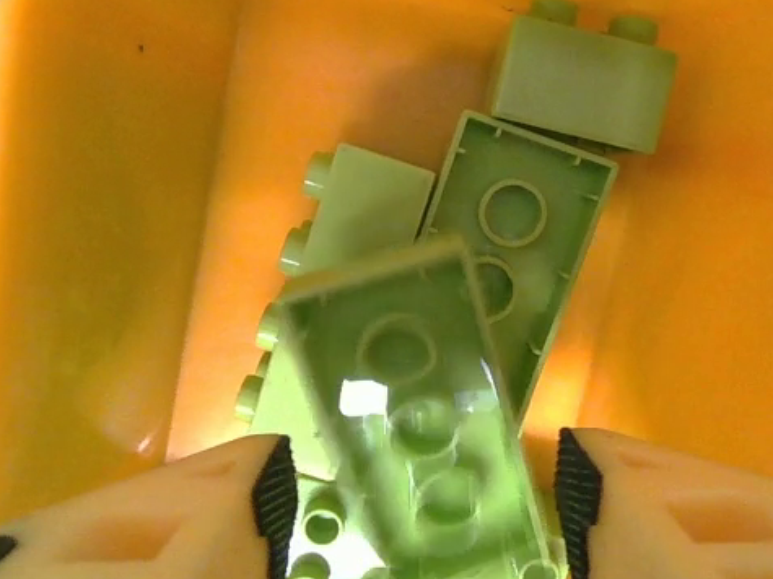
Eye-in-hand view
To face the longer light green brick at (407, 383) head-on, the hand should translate 0.003 m left and 0.001 m up.
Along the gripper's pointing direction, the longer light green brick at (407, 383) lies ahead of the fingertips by 0.016 m.
